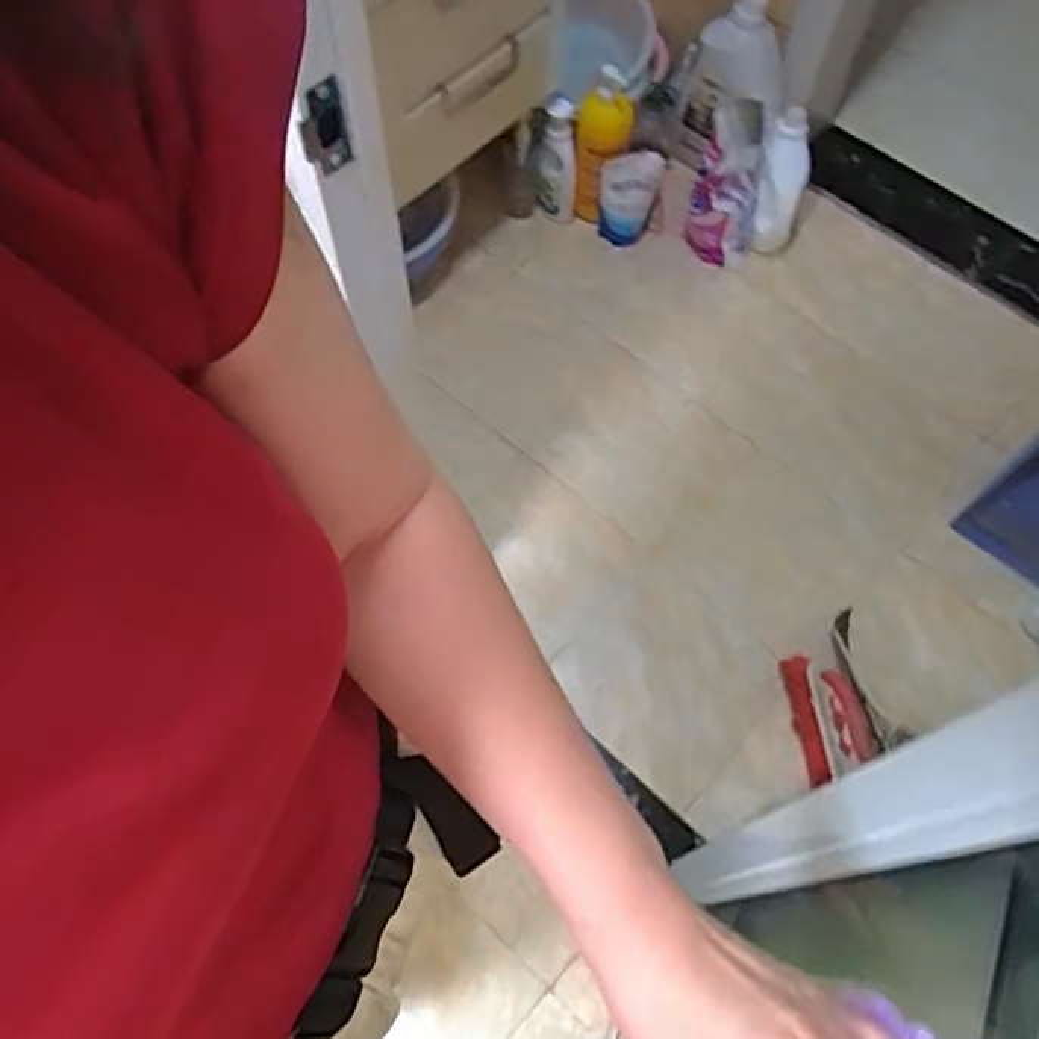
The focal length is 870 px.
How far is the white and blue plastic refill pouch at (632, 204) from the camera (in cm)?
165.2
